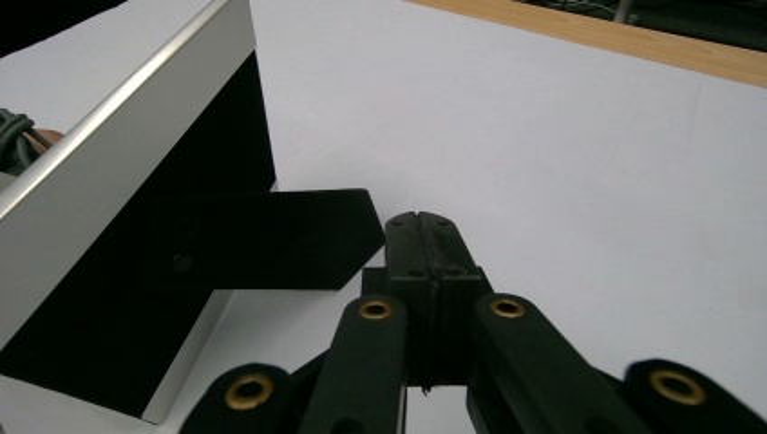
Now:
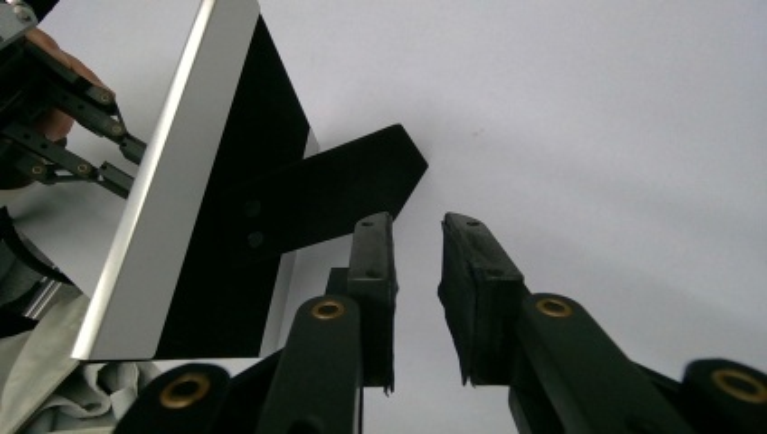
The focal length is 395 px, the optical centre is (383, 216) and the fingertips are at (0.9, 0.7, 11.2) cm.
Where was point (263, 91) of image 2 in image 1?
[236, 119]
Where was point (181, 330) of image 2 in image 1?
[50, 343]
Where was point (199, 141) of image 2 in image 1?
[149, 133]
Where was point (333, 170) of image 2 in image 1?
[288, 215]
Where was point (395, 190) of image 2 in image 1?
[347, 256]
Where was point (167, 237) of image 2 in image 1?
[72, 220]
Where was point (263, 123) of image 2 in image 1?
[225, 150]
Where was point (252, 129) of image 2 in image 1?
[212, 149]
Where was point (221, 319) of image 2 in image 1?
[110, 352]
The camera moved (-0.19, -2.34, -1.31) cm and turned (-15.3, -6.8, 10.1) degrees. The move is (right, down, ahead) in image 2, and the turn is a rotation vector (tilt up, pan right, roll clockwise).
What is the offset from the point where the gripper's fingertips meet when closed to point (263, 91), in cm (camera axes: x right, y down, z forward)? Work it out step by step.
Match in image 1: (236, 119)
Lens distortion: small
Corrected for the turn = (236, 119) rotated by (15.3, 6.8, -10.1) degrees = (251, 30)
Shift in y = 30 - 91 = -61 px
Pixels from centre = 30 - 216 = -186 px
Depth = (focal length × move down - pixels from centre × move ahead) / shift = (395 × (-2.34) - (-186) × (-1.31)) / (-61) = (-924.3 - 243.66) / (-61) = -1167.96 / (-61) = 19.1 cm
Right of the camera = (x - centre x) × depth / focal length = (263 - 383) × 19.1 / 395 = -5.8 cm
Down from the camera = (y - centre y) × depth / focal length = (91 - 216) × 19.1 / 395 = -6.0 cm
From the fingertips = (right, down, depth) - fingertips = (-5.8, -6.0, 19.1) - (0.9, 0.7, 11.2) = (-6.7, -6.7, 7.9) cm
Between the fingers? no
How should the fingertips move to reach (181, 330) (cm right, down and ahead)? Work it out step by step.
Match in image 1: (50, 343)
Lens distortion: small
Corrected for the turn = (50, 343) rotated by (15.3, 6.8, -10.1) degrees = (154, 273)
Shift in y = 273 - 330 = -57 px
Pixels from centre = 273 - 216 = 57 px
Depth = (focal length × move down - pixels from centre × move ahead) / shift = (395 × (-2.34) - 57 × (-1.31)) / (-57) = (-924.3 - (-74.67)) / (-57) = -849.63 / (-57) = 14.9 cm
Right of the camera = (x - centre x) × depth / focal length = (181 - 383) × 14.9 / 395 = -7.6 cm
Down from the camera = (y - centre y) × depth / focal length = (330 - 216) × 14.9 / 395 = 4.3 cm
From the fingertips = (right, down, depth) - fingertips = (-7.6, 4.3, 14.9) - (0.9, 0.7, 11.2) = (-8.5, 3.6, 3.7) cm
Between the fingers? no
